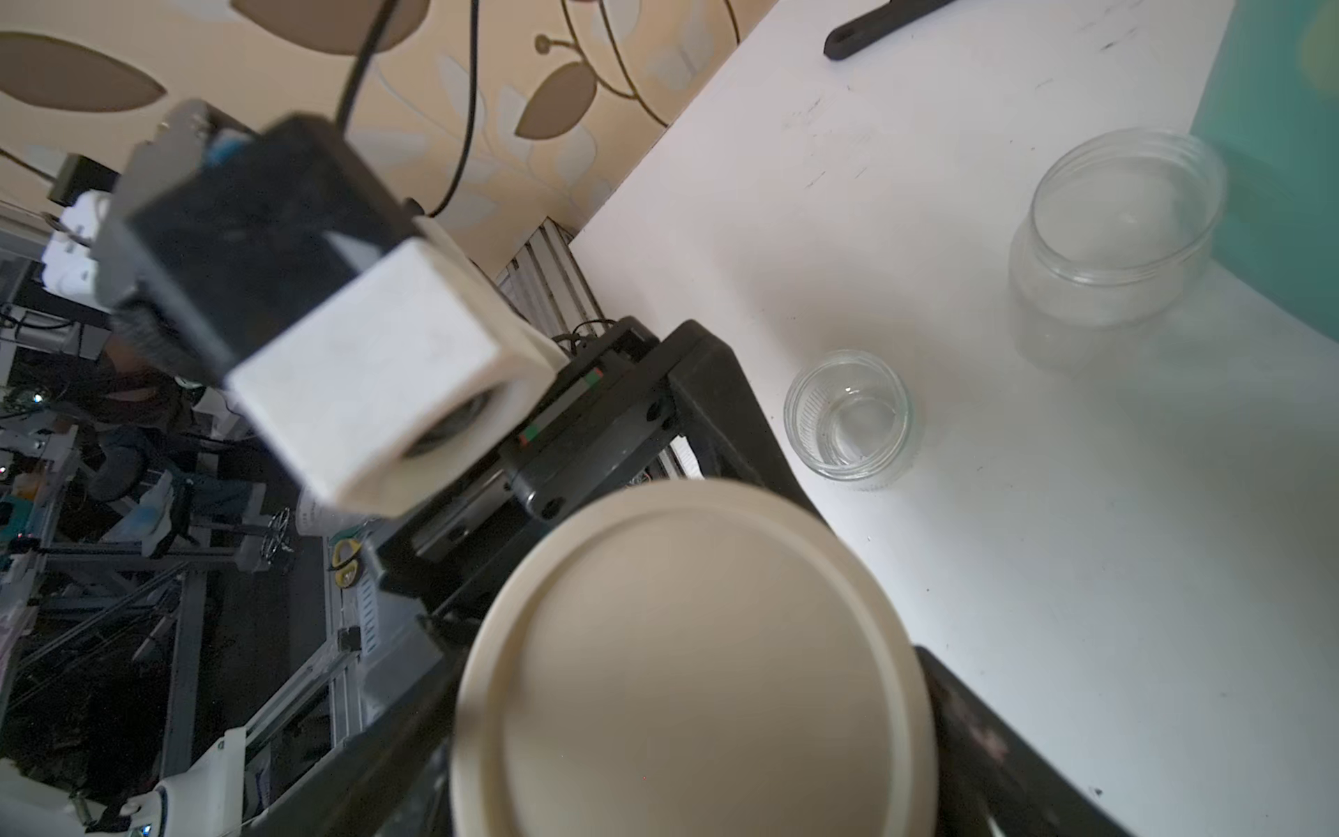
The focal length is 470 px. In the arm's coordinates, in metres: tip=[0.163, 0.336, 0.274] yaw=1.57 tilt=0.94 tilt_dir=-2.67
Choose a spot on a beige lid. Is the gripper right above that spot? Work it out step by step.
Beige lid: at (690, 690)
Going straight down, the gripper lands at: (895, 616)
Offset right in the picture ~ 0.009 m (as if seen from straight overhead; perspective puts the point's pixel left of the landing spot)
Offset up in the picture ~ 0.001 m
Picture right, in the arm's axes = (cos(yaw), sin(yaw)) = (cos(1.57), sin(1.57)) = (0.001, 1.000)
Picture up, in the arm's axes = (-sin(yaw), cos(yaw)) = (-1.000, 0.001)
Move = offset right * picture right + offset up * picture up = 0.009 * (0.001, 1.000) + 0.001 * (-1.000, 0.001) = (-0.001, 0.009) m
Target = tip + move = (0.163, 0.336) + (-0.001, 0.009) = (0.162, 0.345) m
Length of the move = sqrt((-0.001)**2 + 0.009**2) = 0.009 m
Lined up (within 0.02 m)? 0.009 < 0.02, so yes
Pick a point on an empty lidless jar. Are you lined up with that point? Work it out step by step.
Empty lidless jar: at (1125, 232)
Going straight down, the gripper lands at: (895, 616)
Offset right in the picture ~ 0.127 m
Offset up in the picture ~ 0.147 m
Picture right, in the arm's axes = (cos(yaw), sin(yaw)) = (cos(1.57), sin(1.57)) = (0.001, 1.000)
Picture up, in the arm's axes = (-sin(yaw), cos(yaw)) = (-1.000, 0.001)
Move = offset right * picture right + offset up * picture up = 0.127 * (0.001, 1.000) + 0.147 * (-1.000, 0.001) = (-0.147, 0.127) m
Target = tip + move = (0.163, 0.336) + (-0.147, 0.127) = (0.016, 0.463) m
Length of the move = sqrt((-0.147)**2 + 0.127**2) = 0.194 m
Lined up (within 0.02 m)? 0.194 >= 0.02, so no
